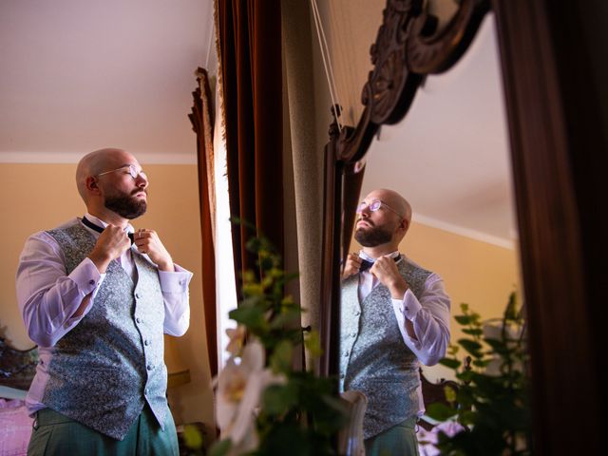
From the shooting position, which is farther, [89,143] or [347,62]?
[89,143]

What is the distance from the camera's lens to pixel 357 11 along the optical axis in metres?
1.12

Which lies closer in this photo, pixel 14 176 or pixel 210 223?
pixel 210 223

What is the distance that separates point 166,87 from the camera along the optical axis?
12.7ft

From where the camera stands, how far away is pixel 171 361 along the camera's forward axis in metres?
4.21

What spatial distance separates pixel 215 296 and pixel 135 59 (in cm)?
146

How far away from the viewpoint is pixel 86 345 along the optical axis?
1.60m

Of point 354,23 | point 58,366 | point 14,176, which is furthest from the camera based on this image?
point 14,176

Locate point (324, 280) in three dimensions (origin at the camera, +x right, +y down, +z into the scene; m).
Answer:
(0.04, 0.10, 1.12)

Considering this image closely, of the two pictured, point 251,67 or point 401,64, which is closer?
point 401,64

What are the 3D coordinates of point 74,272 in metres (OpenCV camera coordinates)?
(-0.60, 0.12, 1.56)

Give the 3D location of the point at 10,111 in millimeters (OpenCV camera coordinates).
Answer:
(-1902, -755, 3859)

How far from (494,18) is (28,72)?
3.49 meters

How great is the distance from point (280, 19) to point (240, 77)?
0.22m

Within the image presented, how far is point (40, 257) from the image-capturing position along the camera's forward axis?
164cm

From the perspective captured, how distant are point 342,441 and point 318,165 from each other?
87cm

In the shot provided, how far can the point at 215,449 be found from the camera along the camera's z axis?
0.49 metres

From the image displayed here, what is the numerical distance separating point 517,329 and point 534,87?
21cm

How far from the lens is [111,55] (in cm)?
336

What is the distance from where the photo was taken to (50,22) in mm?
2971

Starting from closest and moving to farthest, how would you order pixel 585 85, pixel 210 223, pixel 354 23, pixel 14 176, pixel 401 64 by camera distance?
pixel 585 85, pixel 401 64, pixel 354 23, pixel 210 223, pixel 14 176

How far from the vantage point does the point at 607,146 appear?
1.53 ft

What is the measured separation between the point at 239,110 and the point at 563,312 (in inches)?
49.1
